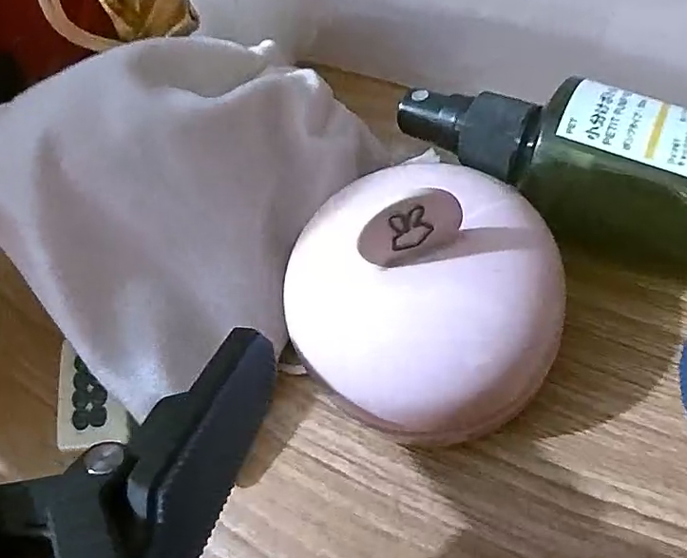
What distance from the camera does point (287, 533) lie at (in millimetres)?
131

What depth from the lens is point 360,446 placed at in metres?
0.14

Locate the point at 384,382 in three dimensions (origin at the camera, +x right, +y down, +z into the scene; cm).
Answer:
(0.7, 2.0, 11.0)

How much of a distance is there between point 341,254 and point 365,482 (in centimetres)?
5.5

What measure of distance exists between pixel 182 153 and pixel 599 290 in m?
0.10

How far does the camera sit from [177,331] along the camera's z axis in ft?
0.43

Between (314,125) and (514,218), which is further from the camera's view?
(314,125)

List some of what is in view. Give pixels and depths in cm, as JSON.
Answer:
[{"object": "dark green spray bottle", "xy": [600, 171], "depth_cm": 11.4}, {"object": "white pouch", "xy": [143, 181], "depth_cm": 12.3}, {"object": "pink round case", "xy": [424, 299], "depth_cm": 10.7}]

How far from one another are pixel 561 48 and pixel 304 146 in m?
0.07

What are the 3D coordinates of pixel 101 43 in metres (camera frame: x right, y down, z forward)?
(-0.068, -0.059, 0.139)

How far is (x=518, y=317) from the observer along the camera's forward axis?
0.11m

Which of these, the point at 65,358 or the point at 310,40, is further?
the point at 310,40

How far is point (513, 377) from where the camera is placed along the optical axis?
108 mm

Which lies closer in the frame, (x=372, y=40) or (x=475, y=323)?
(x=475, y=323)

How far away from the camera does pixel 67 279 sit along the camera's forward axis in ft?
0.40

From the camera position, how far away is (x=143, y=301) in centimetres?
12.9

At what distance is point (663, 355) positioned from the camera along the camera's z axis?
0.411 ft

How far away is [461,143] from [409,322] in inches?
2.10
